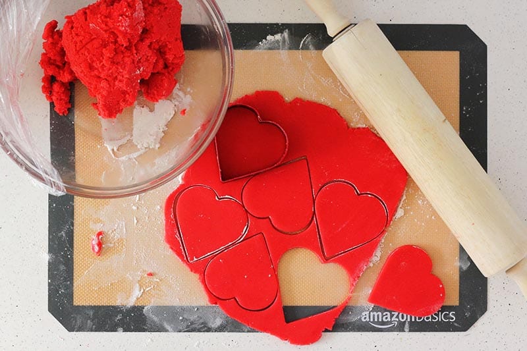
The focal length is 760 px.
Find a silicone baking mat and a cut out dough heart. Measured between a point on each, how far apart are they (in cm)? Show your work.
Silicone baking mat: pixel (177, 287), depth ≈ 73.4 cm
Cut out dough heart: pixel (408, 283), depth ≈ 73.2 cm
Offset in the image plane ≈ 22.2 cm
Depth offset = 73.4 − 73.2 = 0.2 cm
Total distance = √(offset in the image plane² + depth offset²) = √(22.2² + 0.2²) = 22.2 cm
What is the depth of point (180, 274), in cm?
73.4
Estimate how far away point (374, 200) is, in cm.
73.2
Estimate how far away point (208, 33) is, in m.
0.698
